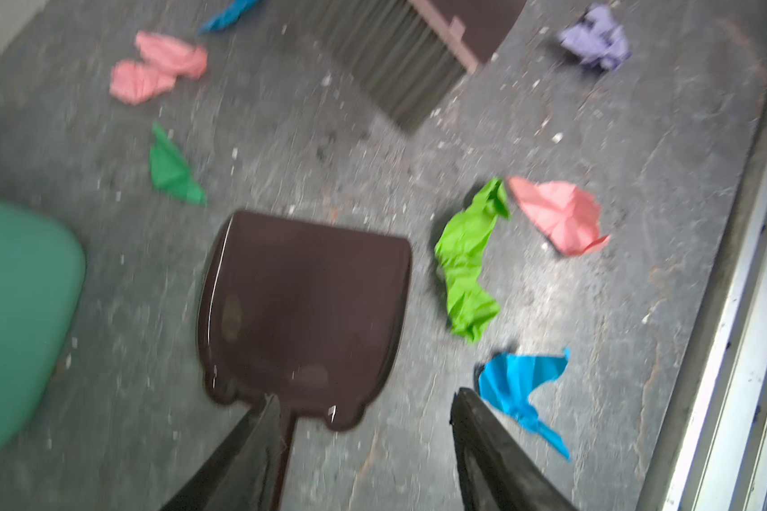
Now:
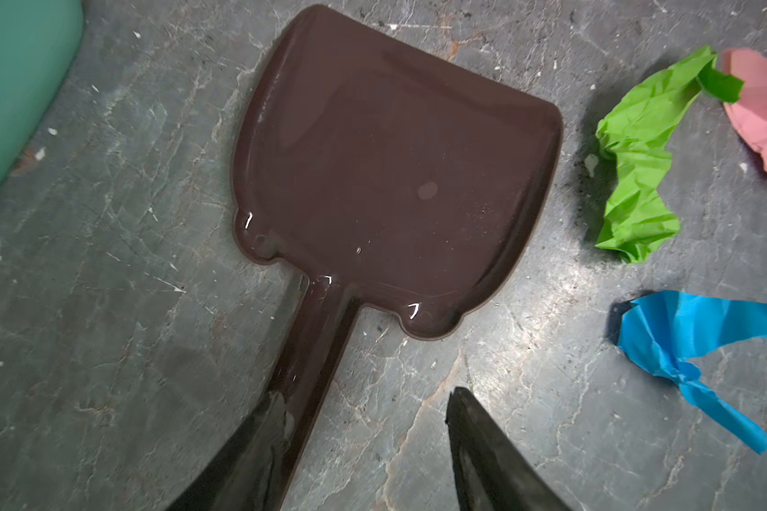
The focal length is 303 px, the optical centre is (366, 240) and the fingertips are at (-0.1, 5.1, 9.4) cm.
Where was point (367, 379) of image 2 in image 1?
[315, 467]
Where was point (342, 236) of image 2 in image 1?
[279, 369]
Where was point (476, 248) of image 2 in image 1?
[371, 355]
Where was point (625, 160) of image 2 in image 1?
[449, 275]
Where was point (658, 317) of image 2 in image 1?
[500, 374]
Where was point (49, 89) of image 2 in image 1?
[69, 315]
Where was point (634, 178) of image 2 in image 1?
[457, 286]
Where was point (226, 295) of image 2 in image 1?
[208, 430]
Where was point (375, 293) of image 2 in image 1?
[307, 405]
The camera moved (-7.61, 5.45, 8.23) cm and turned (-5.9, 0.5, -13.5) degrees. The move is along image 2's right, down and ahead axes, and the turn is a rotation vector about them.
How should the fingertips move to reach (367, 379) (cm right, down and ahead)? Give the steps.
Same point in image 1: (315, 467)
Lens distortion: small
With the camera's turn undone = (315, 467) rotated by (5.9, -0.5, 13.5) degrees = (271, 405)
Disparity in x = 271 - 367 = -96 px
Pixels from centre = 271 - 366 = -95 px
Depth = (focal length * move right - pixels from centre * move ahead) / disparity = (303 * (-7.61) - (-95) * 8.23) / (-96) = (-2305.83 - (-781.85)) / (-96) = -1523.98 / (-96) = 15.9 cm
Right of the camera ~ 0.1 cm
Down from the camera ~ 6.8 cm
From the fingertips = (right, down, depth) - fingertips = (0.1, 6.8, 15.9) - (-0.1, 5.1, 9.4) = (0.2, 1.7, 6.5) cm
Between the fingers? no
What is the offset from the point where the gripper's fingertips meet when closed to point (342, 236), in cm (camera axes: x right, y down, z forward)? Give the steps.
Same point in image 1: (279, 369)
Lens distortion: small
With the camera's turn undone = (279, 369) rotated by (5.9, -0.5, 13.5) degrees = (256, 311)
Disparity in x = 256 - 342 = -86 px
Pixels from centre = 256 - 366 = -110 px
Depth = (focal length * move right - pixels from centre * move ahead) / disparity = (303 * (-7.61) - (-110) * 8.23) / (-86) = (-2305.83 - (-905.3)) / (-86) = -1400.53 / (-86) = 16.3 cm
Right of the camera = (x - centre x) * depth / focal length = (342 - 366) * 16.3 / 303 = -1.3 cm
Down from the camera = (y - centre y) * depth / focal length = (236 - 240) * 16.3 / 303 = -0.2 cm
From the fingertips = (right, down, depth) - fingertips = (-1.3, -0.2, 16.3) - (-0.1, 5.1, 9.4) = (-1.2, -5.3, 6.9) cm
Between the fingers? no
